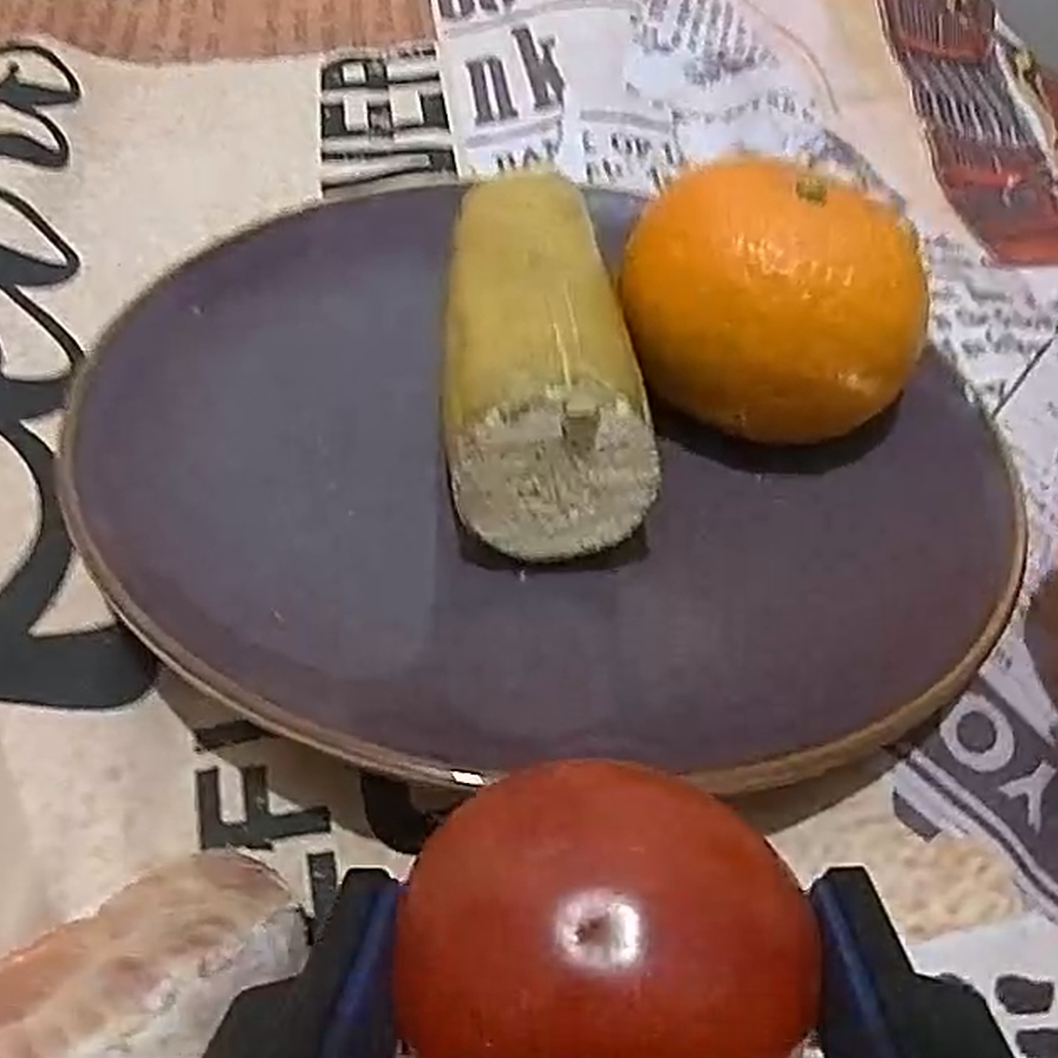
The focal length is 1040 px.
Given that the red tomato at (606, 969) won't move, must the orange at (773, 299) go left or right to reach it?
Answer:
left
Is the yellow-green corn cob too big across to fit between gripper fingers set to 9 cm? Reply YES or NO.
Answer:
NO
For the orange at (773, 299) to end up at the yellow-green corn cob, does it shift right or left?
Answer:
left
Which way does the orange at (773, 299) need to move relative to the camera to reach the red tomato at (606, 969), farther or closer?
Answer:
closer
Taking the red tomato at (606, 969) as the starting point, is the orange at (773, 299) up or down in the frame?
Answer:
up
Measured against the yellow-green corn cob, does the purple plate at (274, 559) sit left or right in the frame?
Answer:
left
